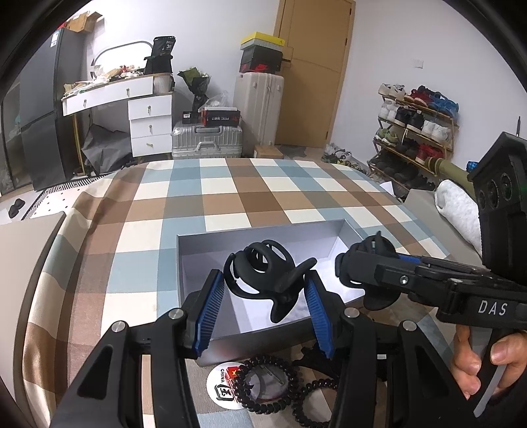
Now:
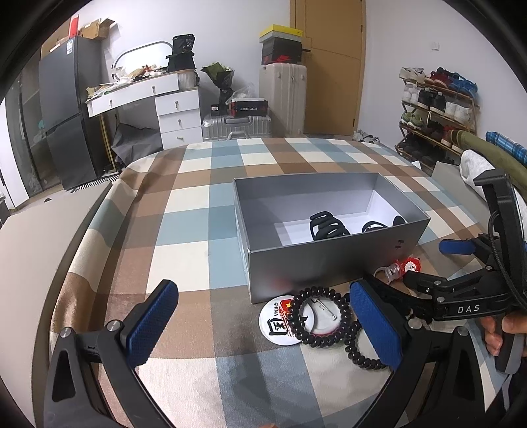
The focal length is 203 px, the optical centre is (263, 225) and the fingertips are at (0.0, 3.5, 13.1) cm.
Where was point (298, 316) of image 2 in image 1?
[243, 386]
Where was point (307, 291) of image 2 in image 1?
[252, 361]
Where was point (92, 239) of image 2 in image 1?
[46, 285]
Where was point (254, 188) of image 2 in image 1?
[201, 242]
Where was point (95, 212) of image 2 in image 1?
[48, 251]
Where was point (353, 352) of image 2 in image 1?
[300, 416]
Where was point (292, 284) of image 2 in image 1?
[239, 353]
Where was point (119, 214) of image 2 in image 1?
[72, 251]
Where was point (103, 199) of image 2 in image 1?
[57, 233]
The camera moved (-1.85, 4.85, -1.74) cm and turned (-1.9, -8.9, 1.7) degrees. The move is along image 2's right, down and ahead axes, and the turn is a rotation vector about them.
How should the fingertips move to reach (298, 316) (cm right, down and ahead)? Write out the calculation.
In image 1: (243, 386)
Lens distortion: too large to triangulate
Estimated depth ≈ 13.6 cm
Right of the camera ≈ 2.5 cm
Down from the camera ≈ 6.7 cm
From the fingertips = (right, down, depth) - fingertips = (2.5, 6.7, 13.6) - (0.0, 3.5, 13.1) = (2.5, 3.2, 0.5) cm
Would closing now pinch that exact spot? no
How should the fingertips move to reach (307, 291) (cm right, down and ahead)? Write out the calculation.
In image 1: (252, 361)
Lens distortion: too large to triangulate
Estimated depth ≈ 15.1 cm
Right of the camera ≈ 3.4 cm
Down from the camera ≈ 5.2 cm
From the fingertips = (right, down, depth) - fingertips = (3.4, 5.2, 15.1) - (0.0, 3.5, 13.1) = (3.4, 1.7, 2.0) cm
Would closing now pinch that exact spot? no
